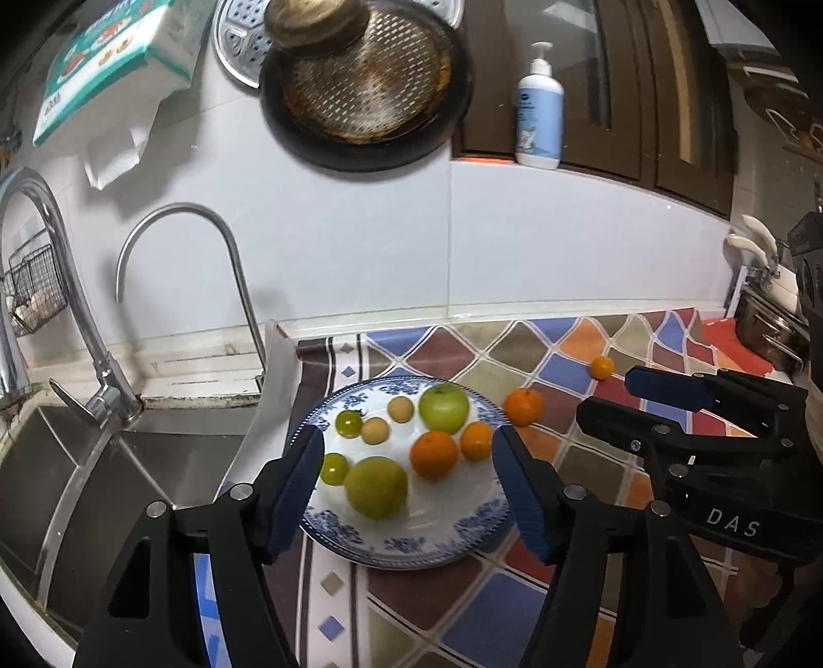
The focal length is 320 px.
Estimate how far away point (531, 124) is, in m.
0.302
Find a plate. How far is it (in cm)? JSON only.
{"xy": [450, 516], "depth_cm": 22.4}
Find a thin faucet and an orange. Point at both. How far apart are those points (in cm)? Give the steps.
Thin faucet: at (181, 207), depth ≈ 19.0 cm
Orange: at (432, 455), depth ≈ 24.6 cm
Gap in the image plane ≈ 28.8 cm
Depth gap = 24.6 − 19.0 = 5.6 cm
Distance = √(gap in the image plane² + depth gap²) = √(28.8² + 5.6²) = 29.3 cm
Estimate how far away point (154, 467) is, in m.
0.277
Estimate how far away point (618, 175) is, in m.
0.388
